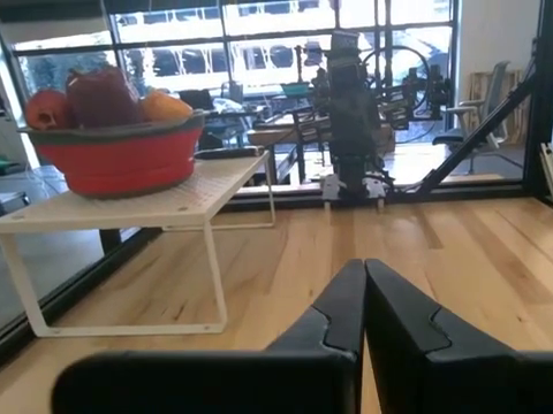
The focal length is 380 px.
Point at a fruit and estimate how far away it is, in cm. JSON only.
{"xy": [103, 96], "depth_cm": 37.8}
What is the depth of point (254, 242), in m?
0.617
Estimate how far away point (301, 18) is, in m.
4.019
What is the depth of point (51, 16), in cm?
385.0
